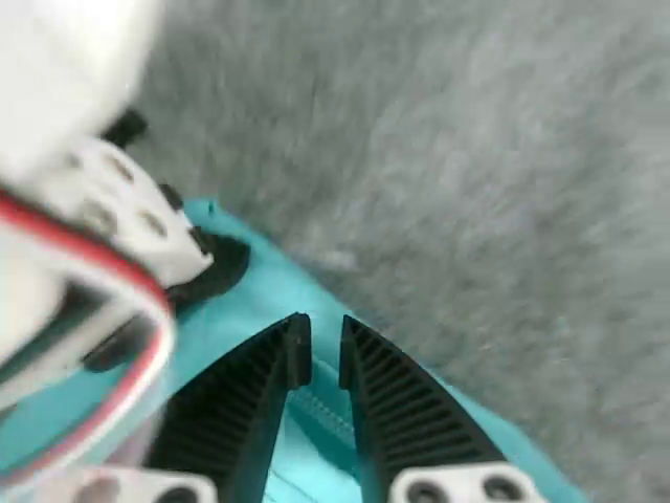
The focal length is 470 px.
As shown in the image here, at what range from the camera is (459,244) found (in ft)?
0.509

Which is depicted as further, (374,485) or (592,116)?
(592,116)

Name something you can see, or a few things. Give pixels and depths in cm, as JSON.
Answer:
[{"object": "teal shirt", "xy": [263, 299], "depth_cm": 15.0}]

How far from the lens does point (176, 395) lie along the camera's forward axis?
94 mm

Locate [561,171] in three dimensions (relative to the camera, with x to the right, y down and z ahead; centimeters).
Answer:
(7.0, -2.6, 15.4)

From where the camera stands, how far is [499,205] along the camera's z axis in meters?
0.154

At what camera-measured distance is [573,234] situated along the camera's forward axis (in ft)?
0.516

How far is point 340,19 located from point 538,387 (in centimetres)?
13.8

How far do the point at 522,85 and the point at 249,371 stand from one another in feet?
0.388

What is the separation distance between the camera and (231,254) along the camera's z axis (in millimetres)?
131

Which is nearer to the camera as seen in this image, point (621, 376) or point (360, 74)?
point (360, 74)

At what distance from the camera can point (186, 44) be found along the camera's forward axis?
0.460 ft

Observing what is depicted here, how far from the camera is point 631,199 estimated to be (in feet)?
0.514

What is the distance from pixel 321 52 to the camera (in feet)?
0.470

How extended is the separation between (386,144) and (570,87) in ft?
0.199

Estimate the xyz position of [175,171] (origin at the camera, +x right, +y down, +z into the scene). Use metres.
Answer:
(-0.052, -0.025, 0.145)

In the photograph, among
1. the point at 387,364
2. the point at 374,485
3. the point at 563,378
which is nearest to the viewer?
the point at 374,485
